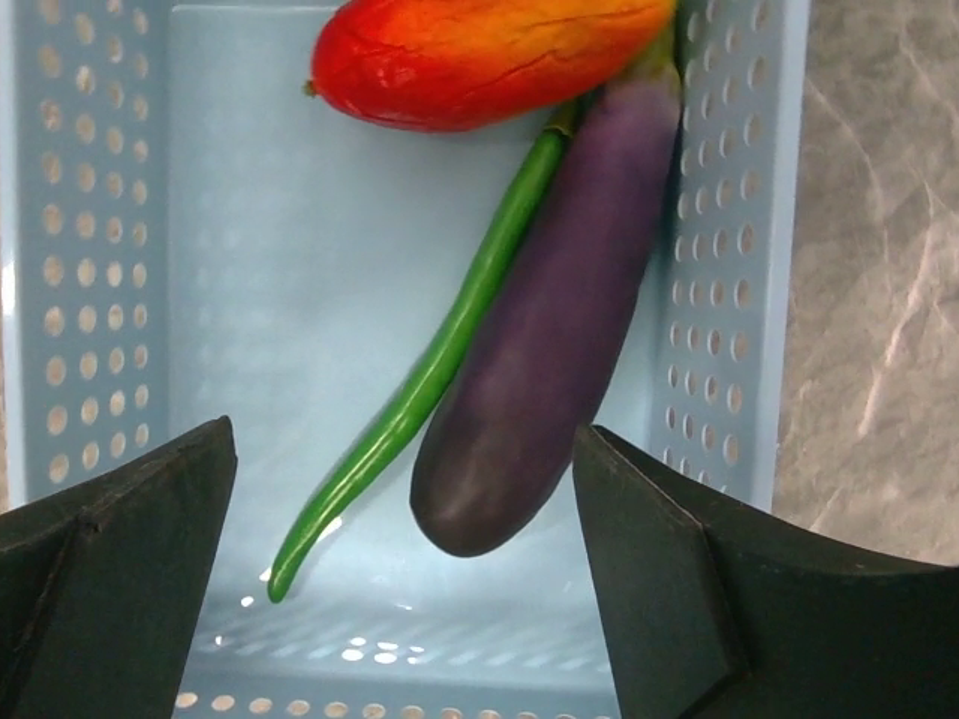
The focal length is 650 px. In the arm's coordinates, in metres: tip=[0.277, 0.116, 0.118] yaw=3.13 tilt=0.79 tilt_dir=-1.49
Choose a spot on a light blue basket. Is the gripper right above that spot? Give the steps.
Light blue basket: pixel (243, 231)
Where the gripper would land: (438, 385)
Offset right in the picture ≈ -0.077 m
Offset up in the picture ≈ 0.058 m
Picture right, in the arm's axes = (cos(yaw), sin(yaw)) = (cos(3.13), sin(3.13)) = (-1.000, 0.012)
Picture up, in the arm's axes = (-sin(yaw), cos(yaw)) = (-0.012, -1.000)
Move = offset right × picture right + offset up × picture up = -0.077 × (-1.000, 0.012) + 0.058 × (-0.012, -1.000) = (0.076, -0.059) m
Target = tip + move = (0.277, 0.116) + (0.076, -0.059) = (0.353, 0.057) m
Length of the move = √(0.076² + (-0.059)²) = 0.096 m
Lined up (within 0.02 m)? 0.096 ≥ 0.02, so no
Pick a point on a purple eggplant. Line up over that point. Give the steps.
Purple eggplant: pixel (526, 393)
Where the gripper would land: (438, 385)
Offset right in the picture ≈ 0.031 m
Offset up in the picture ≈ 0.001 m
Picture right, in the arm's axes = (cos(yaw), sin(yaw)) = (cos(3.13), sin(3.13)) = (-1.000, 0.012)
Picture up, in the arm's axes = (-sin(yaw), cos(yaw)) = (-0.012, -1.000)
Move = offset right × picture right + offset up × picture up = 0.031 × (-1.000, 0.012) + 0.001 × (-0.012, -1.000) = (-0.031, -0.001) m
Target = tip + move = (0.277, 0.116) + (-0.031, -0.001) = (0.246, 0.115) m
Length of the move = √((-0.031)² + (-0.001)²) = 0.031 m
Lined up before moving (within 0.02 m)? 0.031 ≥ 0.02, so no
